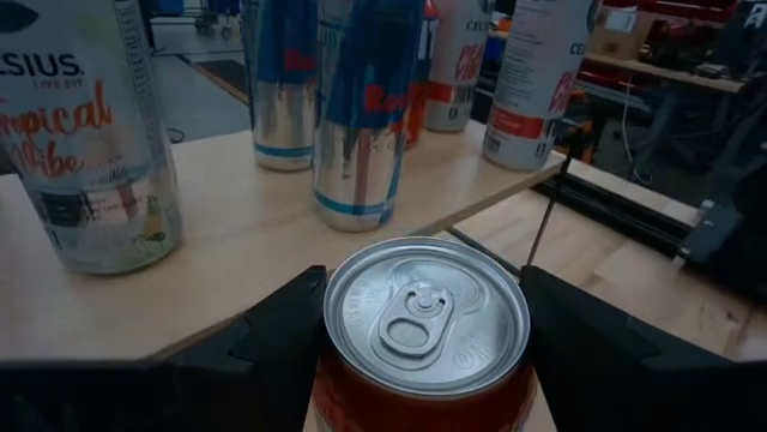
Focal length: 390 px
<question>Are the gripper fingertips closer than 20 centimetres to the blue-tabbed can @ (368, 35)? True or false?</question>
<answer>true</answer>
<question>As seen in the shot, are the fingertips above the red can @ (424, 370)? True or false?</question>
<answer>true</answer>
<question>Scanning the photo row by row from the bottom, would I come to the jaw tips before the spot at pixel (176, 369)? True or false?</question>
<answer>false</answer>
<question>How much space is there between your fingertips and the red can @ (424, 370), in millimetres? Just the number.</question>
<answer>28</answer>
